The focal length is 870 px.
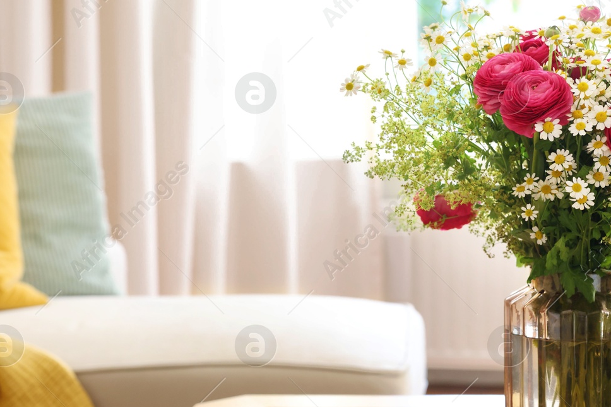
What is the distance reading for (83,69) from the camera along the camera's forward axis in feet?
9.29

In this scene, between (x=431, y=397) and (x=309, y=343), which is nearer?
(x=431, y=397)

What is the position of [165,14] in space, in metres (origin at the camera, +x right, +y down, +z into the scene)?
(-0.45, -0.61, 2.88)

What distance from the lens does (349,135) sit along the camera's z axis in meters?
2.87

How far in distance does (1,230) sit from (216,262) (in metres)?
1.10

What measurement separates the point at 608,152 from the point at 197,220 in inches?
90.8

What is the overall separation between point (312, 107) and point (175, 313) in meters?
1.25

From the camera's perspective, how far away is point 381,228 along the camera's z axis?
2791 mm

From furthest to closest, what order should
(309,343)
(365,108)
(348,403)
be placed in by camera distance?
(365,108) → (309,343) → (348,403)

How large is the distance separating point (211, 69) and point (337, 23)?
1.44 ft

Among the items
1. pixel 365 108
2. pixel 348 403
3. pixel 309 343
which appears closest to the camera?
pixel 348 403

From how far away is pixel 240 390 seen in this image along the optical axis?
1.49m

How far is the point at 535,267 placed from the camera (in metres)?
0.76

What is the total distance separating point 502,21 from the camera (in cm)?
293

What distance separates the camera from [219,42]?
9.39ft

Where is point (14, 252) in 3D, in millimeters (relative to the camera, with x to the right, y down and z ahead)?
(-596, 101, 1848)

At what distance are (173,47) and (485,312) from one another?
132 cm

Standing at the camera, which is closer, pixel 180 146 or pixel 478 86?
pixel 478 86

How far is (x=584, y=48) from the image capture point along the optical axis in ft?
2.46

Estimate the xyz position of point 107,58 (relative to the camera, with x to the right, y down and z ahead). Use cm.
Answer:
(-64, -47, 290)

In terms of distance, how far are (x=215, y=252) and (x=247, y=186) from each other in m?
0.24

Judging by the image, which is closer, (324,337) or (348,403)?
(348,403)

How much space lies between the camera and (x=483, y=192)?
75 cm
